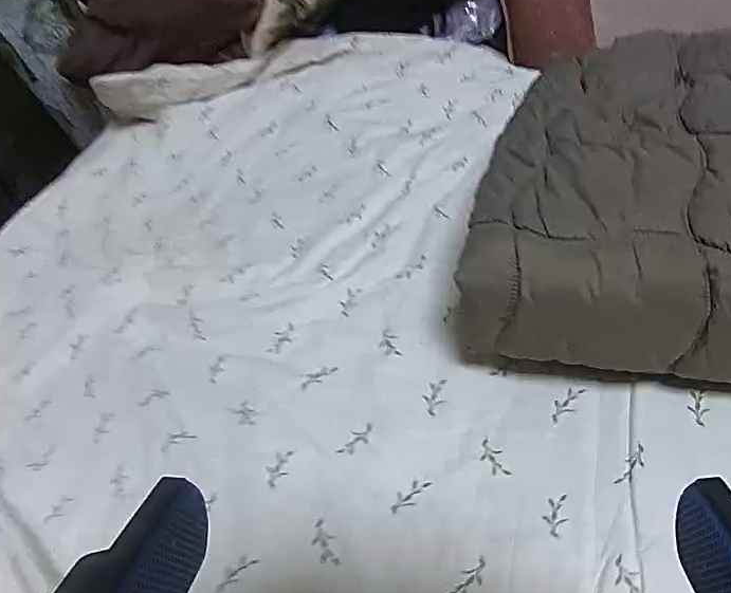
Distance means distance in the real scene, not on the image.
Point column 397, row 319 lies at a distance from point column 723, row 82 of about 272 mm.
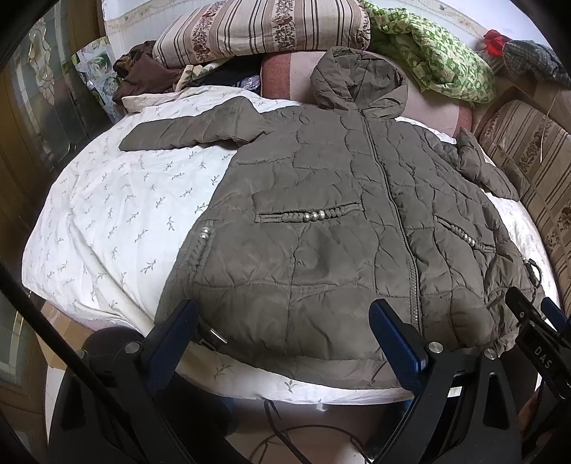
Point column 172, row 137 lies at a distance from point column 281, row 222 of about 367 mm.
